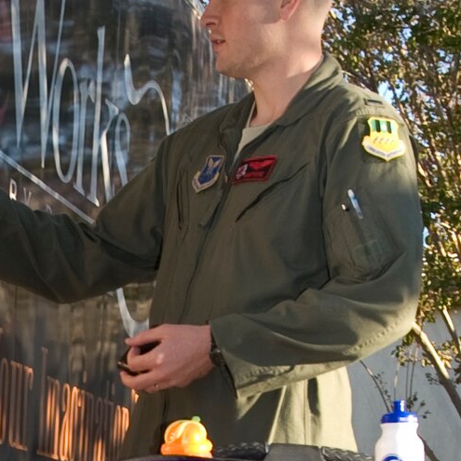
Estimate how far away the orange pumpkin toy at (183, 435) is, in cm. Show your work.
Opposite edges: (160, 445), (212, 445)
True size ≈ 10.6 cm
Apparent size = 212 − 160 = 52 px
Focal length ≈ 1880 px
Depth = focal length × true size ÷ apparent size = 1880 × 10.6 ÷ 52 = 383.2 cm
